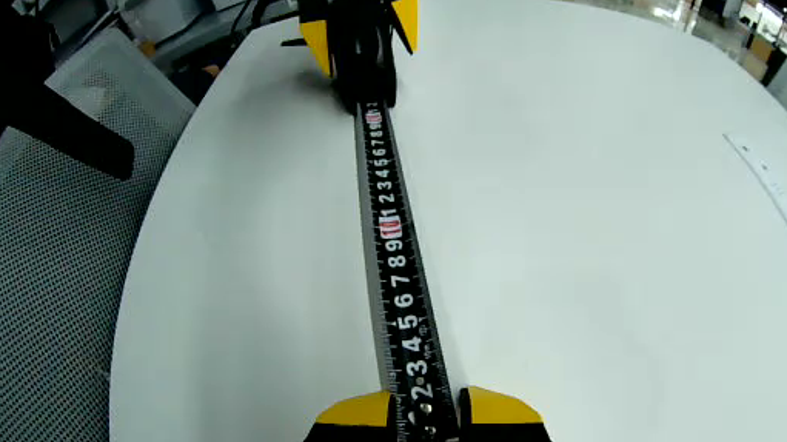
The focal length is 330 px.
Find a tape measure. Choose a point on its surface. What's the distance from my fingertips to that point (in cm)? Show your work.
Where the fingertips would meet: pixel (440, 380), depth ≈ 12.5 cm
Tape measure: pixel (411, 358), depth ≈ 12.4 cm
Ahead = object depth - fingertip depth = 12.4 - 12.5 = -0.1 cm
Right of the fingertips ≈ -1.1 cm
Down from the fingertips ≈ -1.1 cm
Straight-line distance = √(ahead² + right² + down²) = √((-0.1)² + (-1.1)² + (-1.1)²) = 1.6 cm
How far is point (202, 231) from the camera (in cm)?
17.6
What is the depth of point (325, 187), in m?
0.194
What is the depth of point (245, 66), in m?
0.323
